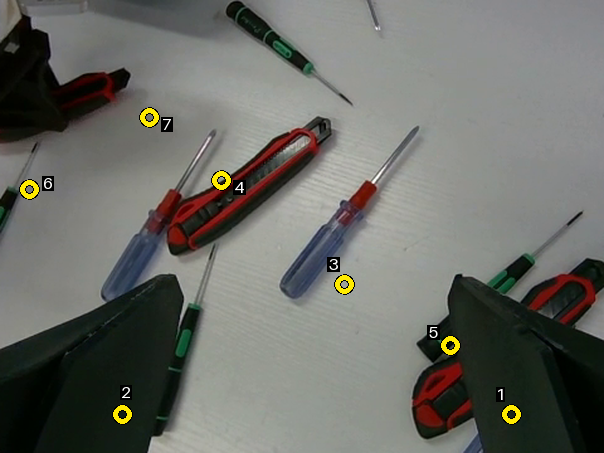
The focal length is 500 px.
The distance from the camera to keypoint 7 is 44.0cm.
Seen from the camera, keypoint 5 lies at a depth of 32.5cm.
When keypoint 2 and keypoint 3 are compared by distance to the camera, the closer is keypoint 2.
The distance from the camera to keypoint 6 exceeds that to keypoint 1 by 35.5cm.
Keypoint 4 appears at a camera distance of 40.7cm.
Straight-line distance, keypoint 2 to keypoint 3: 26.5cm.
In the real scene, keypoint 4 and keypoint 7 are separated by 9.7cm, point to point.
